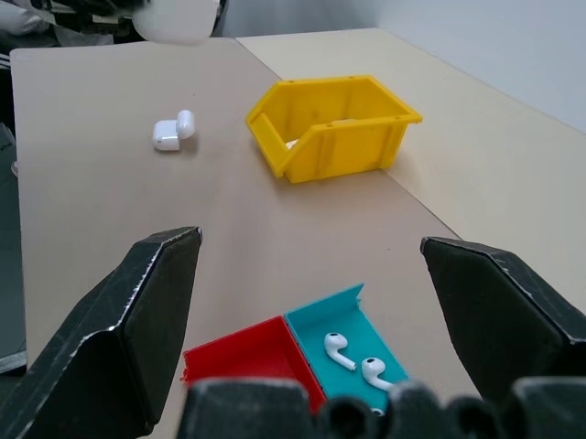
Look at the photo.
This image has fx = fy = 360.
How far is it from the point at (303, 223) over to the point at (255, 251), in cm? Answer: 6 centimetres
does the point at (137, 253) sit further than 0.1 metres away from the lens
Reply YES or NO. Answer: NO
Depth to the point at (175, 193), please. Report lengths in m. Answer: 0.37 metres
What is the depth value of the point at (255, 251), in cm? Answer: 33 centimetres
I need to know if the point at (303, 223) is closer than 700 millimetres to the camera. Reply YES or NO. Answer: YES
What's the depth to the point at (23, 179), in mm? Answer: 369 millimetres
